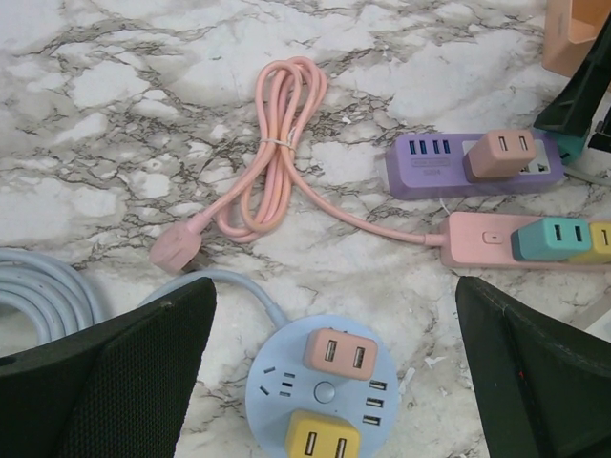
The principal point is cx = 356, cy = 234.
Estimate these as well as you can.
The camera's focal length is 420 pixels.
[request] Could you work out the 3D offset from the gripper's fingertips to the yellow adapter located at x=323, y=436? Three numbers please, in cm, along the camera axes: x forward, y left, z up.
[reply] (8.9, 1.2, -9.9)
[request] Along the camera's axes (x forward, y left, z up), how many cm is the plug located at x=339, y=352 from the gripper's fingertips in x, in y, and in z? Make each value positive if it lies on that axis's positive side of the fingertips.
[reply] (10.2, 0.3, -5.3)
